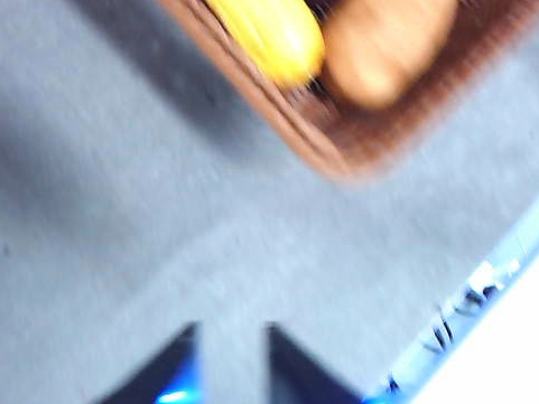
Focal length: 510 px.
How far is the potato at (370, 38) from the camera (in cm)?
34.6
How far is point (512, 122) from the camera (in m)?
0.48
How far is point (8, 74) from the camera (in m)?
0.38
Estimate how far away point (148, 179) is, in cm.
38.3
